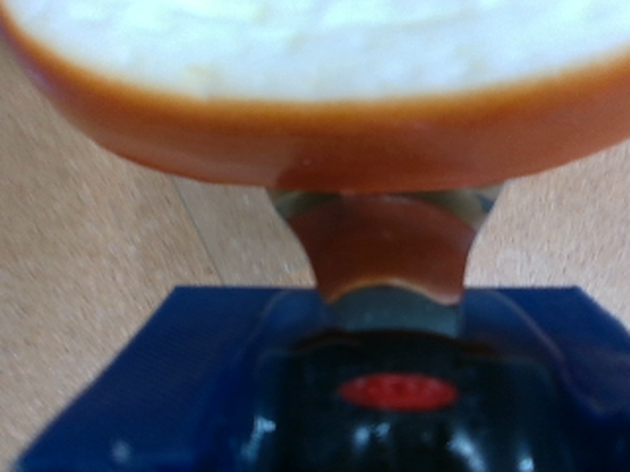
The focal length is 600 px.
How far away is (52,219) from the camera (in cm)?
33.3

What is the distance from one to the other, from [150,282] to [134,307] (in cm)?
1.5

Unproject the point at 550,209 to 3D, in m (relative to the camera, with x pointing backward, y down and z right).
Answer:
(-0.311, -0.013, 0.116)

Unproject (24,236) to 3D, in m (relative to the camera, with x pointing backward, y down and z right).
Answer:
(-0.332, 0.001, -0.165)

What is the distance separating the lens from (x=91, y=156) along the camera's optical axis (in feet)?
1.11

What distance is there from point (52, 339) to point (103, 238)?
0.191 ft

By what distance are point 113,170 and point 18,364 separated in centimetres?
11.4

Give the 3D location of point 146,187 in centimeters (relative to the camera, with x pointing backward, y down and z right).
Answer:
(-33.2, -2.6, -9.8)

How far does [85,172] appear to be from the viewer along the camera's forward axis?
0.34 meters

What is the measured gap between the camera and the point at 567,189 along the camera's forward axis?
12.32 inches

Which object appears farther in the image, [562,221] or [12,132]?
[12,132]

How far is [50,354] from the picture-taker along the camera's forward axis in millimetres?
317

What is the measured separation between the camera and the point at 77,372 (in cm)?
31.3

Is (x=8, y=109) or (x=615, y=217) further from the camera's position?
(x=8, y=109)

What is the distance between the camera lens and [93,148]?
340 mm

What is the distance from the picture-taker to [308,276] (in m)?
0.31

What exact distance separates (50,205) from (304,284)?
149 millimetres

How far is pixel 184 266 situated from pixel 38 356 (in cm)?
8.8

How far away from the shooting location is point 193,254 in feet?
1.05

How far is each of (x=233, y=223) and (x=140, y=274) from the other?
5.6 centimetres

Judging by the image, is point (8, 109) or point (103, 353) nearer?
point (103, 353)
